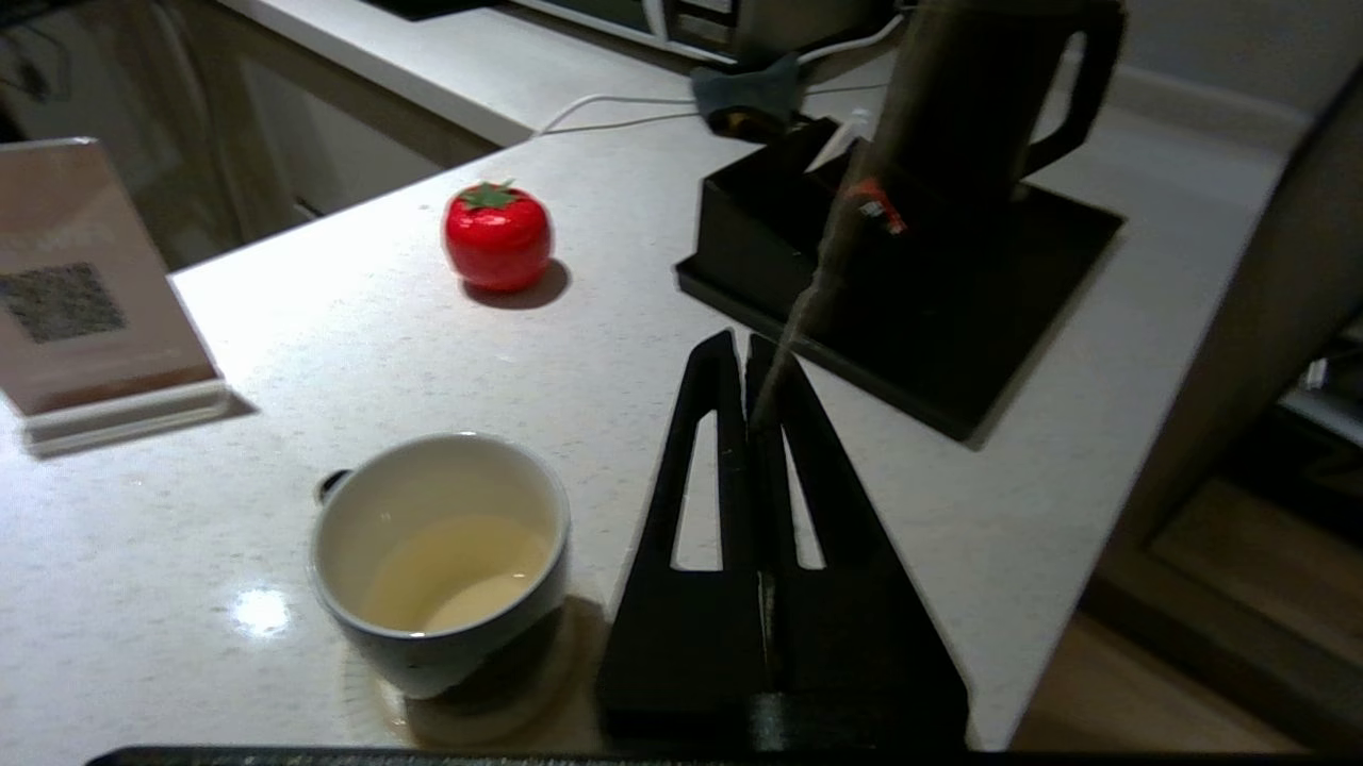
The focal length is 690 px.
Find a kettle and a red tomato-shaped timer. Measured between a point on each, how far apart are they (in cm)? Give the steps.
Kettle: at (990, 96), depth ≈ 50.7 cm
Red tomato-shaped timer: at (498, 234), depth ≈ 46.8 cm
Difference across the image ≈ 36.9 cm
Depth difference = 50.7 - 46.8 = 3.9 cm
Total distance = √(difference across the image² + depth difference²) = √(36.9² + 3.9²) = 37.1 cm
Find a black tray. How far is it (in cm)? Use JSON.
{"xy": [958, 342], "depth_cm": 48.8}
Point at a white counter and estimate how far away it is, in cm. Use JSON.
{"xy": [351, 351], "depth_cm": 45.4}
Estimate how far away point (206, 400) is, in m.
0.41
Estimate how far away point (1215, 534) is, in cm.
133.6
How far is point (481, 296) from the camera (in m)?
0.50
